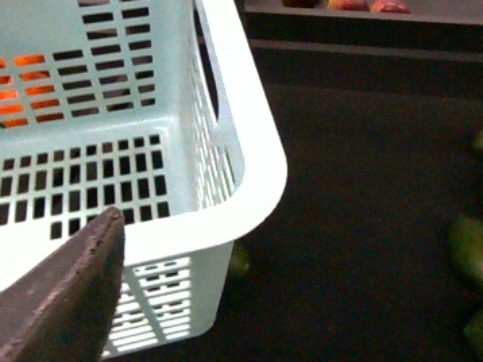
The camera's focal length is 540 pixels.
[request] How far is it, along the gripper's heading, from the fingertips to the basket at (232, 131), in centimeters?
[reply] 13.0 cm
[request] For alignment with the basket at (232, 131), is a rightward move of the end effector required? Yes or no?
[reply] no
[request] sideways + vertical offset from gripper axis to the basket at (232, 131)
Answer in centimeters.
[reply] left 3.2 cm and down 6.1 cm
